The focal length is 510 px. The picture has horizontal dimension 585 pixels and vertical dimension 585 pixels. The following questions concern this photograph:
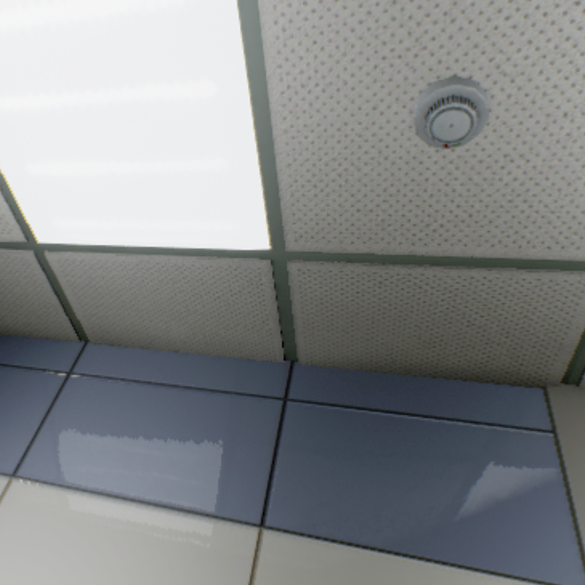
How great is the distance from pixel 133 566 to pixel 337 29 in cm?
172

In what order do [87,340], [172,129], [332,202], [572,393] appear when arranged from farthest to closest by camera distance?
1. [87,340]
2. [572,393]
3. [332,202]
4. [172,129]

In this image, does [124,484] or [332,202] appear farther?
[124,484]

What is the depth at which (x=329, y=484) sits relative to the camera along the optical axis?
1847mm

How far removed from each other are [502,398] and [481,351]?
0.70ft

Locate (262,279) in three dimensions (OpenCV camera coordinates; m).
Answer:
(-0.12, -0.05, 1.89)

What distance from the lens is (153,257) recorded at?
1888 millimetres

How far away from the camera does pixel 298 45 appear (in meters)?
1.28

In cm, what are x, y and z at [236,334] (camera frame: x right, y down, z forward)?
(-25, 17, 214)

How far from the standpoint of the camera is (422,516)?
5.79 ft

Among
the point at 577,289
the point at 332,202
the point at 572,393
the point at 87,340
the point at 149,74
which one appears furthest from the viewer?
the point at 87,340

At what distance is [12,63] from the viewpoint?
1.39 meters

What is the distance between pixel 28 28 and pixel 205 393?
1472 millimetres

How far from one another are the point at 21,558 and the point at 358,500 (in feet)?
3.85

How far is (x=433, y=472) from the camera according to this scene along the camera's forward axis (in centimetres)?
187

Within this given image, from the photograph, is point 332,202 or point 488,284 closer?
point 332,202

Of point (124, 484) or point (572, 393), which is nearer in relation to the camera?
point (124, 484)

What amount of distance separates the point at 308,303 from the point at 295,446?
531 mm

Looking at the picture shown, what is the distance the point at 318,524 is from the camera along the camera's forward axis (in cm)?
175

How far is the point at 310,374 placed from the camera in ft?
7.15

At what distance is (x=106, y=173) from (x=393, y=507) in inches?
57.4

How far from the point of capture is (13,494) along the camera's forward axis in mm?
1848

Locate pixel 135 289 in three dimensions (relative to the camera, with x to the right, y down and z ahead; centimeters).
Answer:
(-65, -1, 204)
